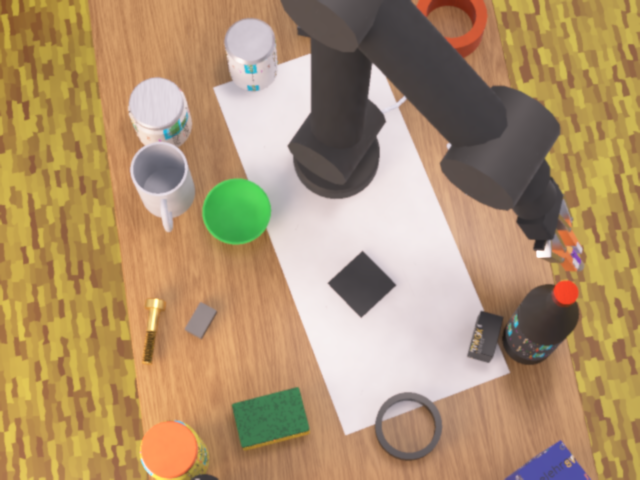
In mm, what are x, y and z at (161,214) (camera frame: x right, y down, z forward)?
(-225, -36, 1798)

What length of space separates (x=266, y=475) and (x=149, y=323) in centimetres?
27.4

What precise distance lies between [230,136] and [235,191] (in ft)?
0.305

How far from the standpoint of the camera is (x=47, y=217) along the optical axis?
278.0cm

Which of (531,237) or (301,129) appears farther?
(301,129)

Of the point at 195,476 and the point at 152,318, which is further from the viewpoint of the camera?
the point at 152,318

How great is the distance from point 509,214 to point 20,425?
1.265 m

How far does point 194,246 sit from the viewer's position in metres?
1.879

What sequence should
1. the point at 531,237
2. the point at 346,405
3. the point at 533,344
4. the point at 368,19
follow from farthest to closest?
the point at 346,405, the point at 533,344, the point at 531,237, the point at 368,19

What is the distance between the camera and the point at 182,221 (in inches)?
74.38

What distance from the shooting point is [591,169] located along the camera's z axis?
2.805 metres

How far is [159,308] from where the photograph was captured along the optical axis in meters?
1.829

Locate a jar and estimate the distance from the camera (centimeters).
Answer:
[173,452], 165.4 centimeters

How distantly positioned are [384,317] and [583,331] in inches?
38.69

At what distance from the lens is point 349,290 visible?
1.855 metres

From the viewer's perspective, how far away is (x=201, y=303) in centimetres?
184.0

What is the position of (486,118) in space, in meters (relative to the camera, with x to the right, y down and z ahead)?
(0.186, -0.135, 1.413)

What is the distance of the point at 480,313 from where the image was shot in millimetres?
1798

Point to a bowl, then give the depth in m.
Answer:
(236, 211), 1.887 m
